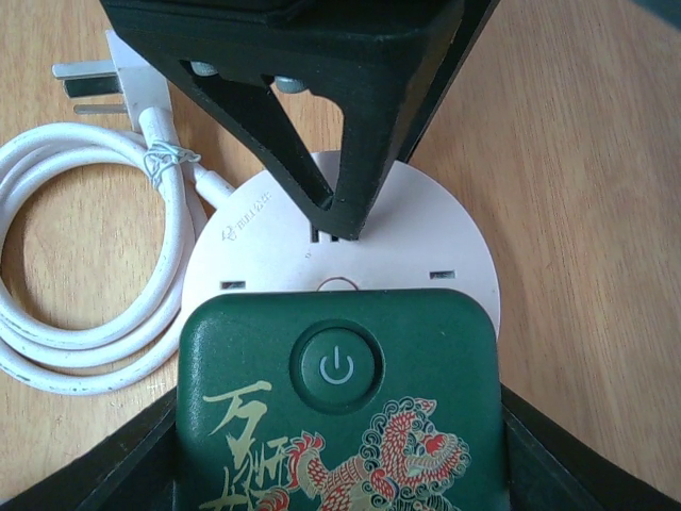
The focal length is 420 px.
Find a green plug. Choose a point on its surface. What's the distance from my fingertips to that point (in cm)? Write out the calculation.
Where the fingertips would meet: at (340, 400), depth ≈ 9.5 cm
Green plug: at (267, 352), depth ≈ 7.1 cm
Ahead = object depth - fingertip depth = 7.1 - 9.5 = -2.4 cm
Right of the fingertips ≈ -1.2 cm
Down from the fingertips ≈ -1.7 cm
Distance = sqrt(ahead^2 + right^2 + down^2) = sqrt((-2.4)^2 + (-1.2)^2 + (-1.7)^2) = 3.2 cm
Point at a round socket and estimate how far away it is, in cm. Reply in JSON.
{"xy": [426, 245], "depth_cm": 13.4}
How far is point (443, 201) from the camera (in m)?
0.14
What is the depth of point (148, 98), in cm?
15.1
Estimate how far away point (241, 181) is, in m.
0.17
